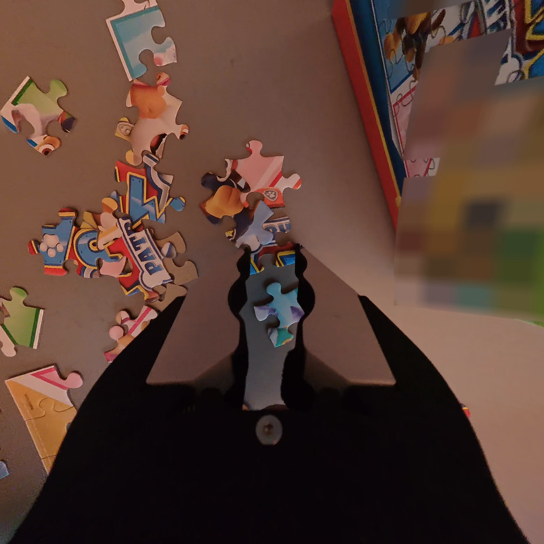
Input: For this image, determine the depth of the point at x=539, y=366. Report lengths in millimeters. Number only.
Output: 156
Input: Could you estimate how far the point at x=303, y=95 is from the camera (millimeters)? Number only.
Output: 145
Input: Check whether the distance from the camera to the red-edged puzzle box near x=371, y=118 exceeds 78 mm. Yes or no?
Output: yes
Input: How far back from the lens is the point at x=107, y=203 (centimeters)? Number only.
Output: 15.3
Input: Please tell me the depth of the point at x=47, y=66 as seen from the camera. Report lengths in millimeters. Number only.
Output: 145
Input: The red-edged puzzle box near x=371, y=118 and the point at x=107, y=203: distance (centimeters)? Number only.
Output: 17.5
